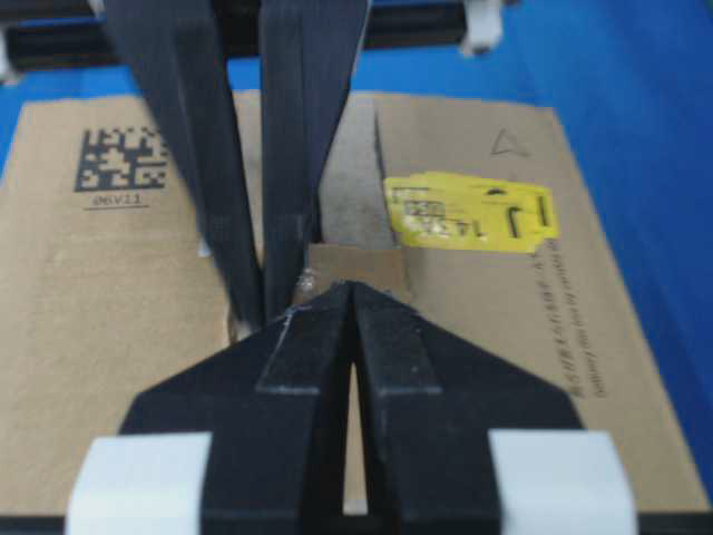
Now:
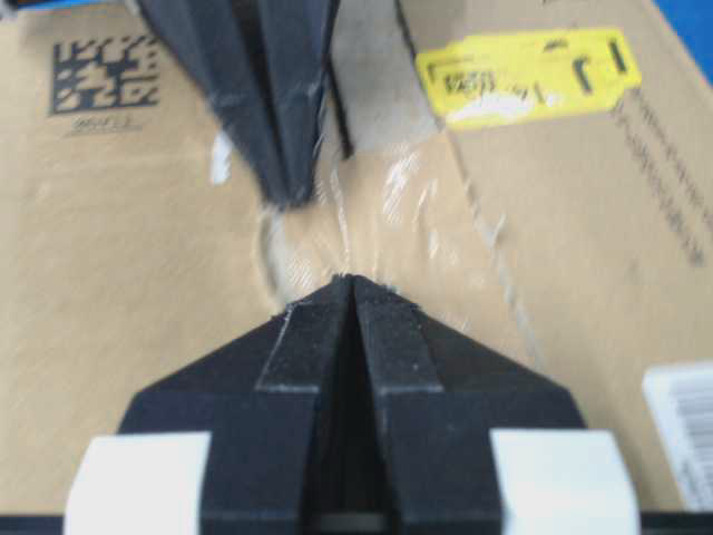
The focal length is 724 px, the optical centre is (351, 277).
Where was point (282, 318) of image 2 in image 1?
on the gripper
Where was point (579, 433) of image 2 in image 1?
on the gripper
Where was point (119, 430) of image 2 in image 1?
on the gripper
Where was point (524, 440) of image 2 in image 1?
on the gripper
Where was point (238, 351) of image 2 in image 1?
on the gripper
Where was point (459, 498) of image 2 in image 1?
on the gripper
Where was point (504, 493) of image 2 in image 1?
on the gripper
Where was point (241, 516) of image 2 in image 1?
on the gripper
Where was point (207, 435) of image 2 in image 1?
on the gripper
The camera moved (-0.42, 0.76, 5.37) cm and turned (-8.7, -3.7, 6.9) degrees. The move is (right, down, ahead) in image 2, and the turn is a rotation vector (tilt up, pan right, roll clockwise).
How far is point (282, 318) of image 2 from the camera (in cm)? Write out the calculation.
Same point in image 1: it moves with the camera, so can't triangulate
Depth by eye ≈ 12.3 cm
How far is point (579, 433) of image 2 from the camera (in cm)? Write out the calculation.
Same point in image 1: it moves with the camera, so can't triangulate
Depth by eye ≈ 8.3 cm
